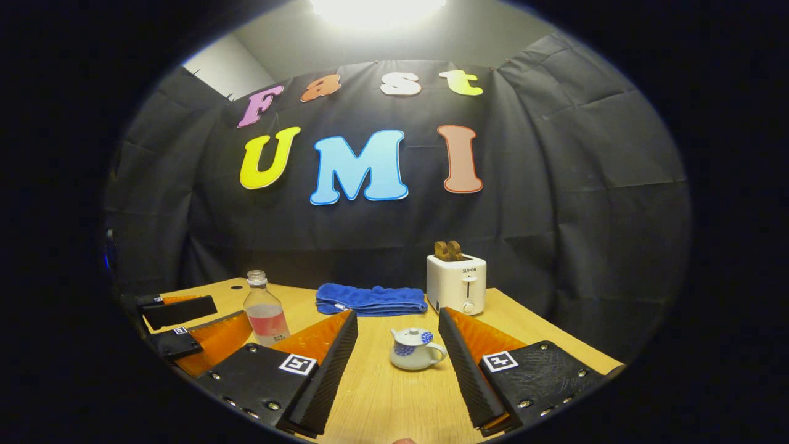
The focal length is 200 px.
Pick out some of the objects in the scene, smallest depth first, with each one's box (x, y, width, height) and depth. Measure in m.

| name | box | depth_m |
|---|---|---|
| clear plastic bottle | [243, 270, 47, 77] | 0.186 |
| white and blue teapot | [390, 328, 57, 42] | 0.226 |
| white toaster | [427, 253, 59, 62] | 0.422 |
| blue towel | [316, 284, 111, 32] | 0.512 |
| yellow letter U | [240, 126, 60, 63] | 0.645 |
| blue letter M | [310, 130, 98, 75] | 0.664 |
| orange letter a | [301, 74, 40, 28] | 0.726 |

